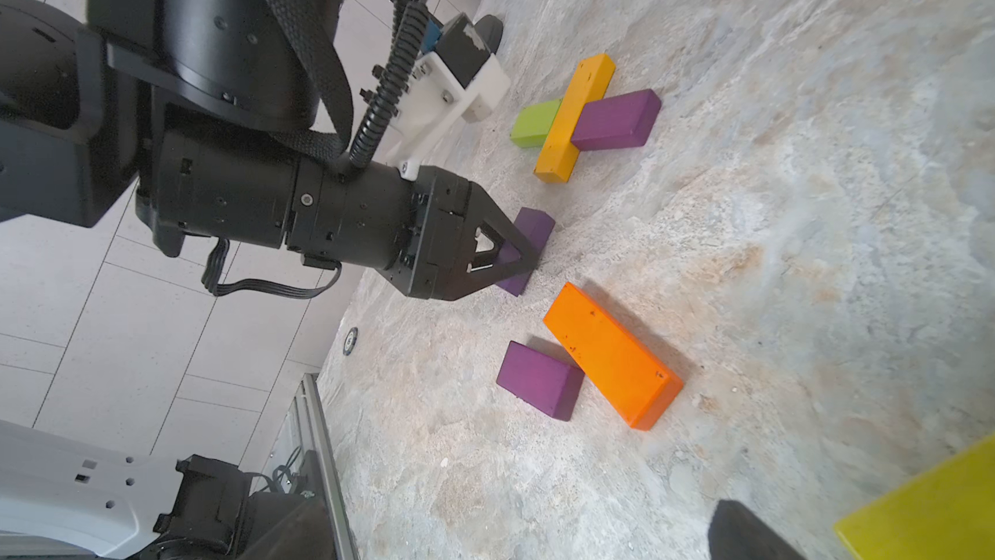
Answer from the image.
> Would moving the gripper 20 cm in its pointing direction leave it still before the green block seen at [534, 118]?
yep
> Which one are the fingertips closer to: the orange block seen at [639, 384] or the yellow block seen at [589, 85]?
orange block
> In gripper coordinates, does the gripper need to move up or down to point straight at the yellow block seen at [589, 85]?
up
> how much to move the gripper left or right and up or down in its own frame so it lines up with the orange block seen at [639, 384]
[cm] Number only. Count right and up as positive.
(5.4, -2.9)
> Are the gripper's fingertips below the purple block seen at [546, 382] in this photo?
yep
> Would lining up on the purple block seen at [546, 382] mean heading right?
yep
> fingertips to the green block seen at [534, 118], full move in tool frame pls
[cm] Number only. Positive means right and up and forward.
(1.0, 6.2, 31.0)
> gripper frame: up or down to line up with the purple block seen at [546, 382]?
down
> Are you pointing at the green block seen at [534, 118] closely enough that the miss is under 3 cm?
nope
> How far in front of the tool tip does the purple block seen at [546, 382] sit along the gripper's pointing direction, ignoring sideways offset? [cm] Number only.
12.0
